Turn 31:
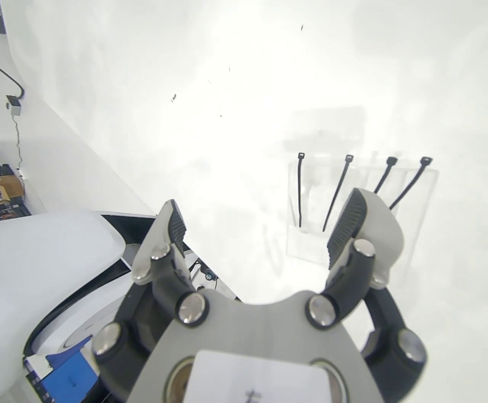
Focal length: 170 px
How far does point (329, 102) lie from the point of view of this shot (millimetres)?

149

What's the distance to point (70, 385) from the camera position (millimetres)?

2170

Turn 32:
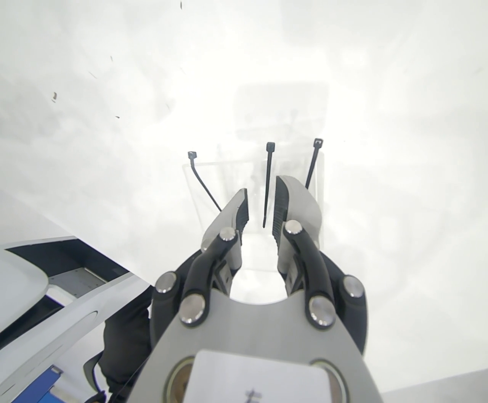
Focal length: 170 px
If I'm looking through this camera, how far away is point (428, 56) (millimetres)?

97

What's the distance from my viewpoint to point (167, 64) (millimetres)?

134

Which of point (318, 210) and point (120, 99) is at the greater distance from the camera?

point (120, 99)

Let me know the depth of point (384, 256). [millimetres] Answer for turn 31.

75

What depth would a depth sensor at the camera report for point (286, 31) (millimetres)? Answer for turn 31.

148

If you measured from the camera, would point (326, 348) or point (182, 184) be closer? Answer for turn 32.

point (326, 348)

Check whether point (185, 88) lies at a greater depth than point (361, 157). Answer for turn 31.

Yes.

